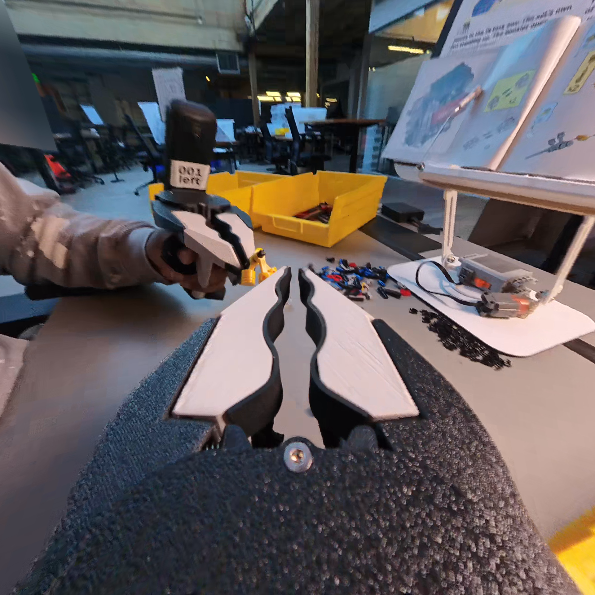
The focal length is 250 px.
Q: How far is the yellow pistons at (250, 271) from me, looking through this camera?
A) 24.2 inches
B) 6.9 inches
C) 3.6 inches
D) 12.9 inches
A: B
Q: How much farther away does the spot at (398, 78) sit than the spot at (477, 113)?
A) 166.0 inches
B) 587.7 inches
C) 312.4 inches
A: A
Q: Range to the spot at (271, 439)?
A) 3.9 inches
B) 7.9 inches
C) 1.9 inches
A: B
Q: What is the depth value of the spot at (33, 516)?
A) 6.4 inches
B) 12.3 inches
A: A
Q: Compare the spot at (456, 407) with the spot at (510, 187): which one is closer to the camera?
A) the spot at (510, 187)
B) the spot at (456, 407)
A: B
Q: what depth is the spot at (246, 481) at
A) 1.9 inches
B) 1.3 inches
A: A
